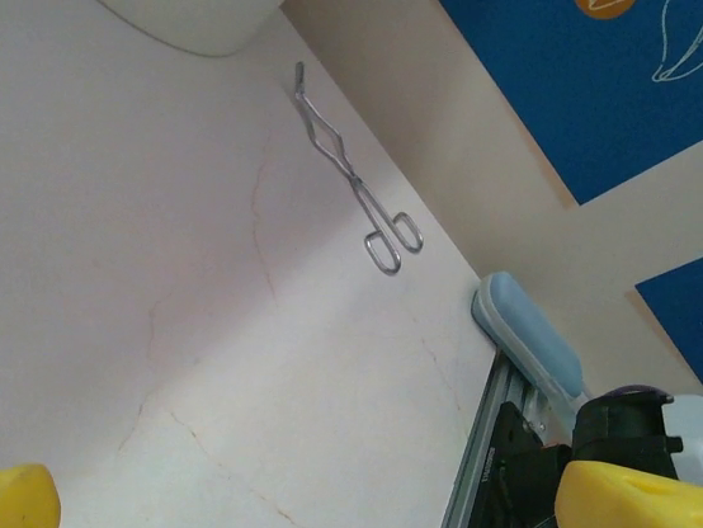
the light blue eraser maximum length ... 0.17 meters
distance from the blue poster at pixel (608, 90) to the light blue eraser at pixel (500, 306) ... 0.26 meters
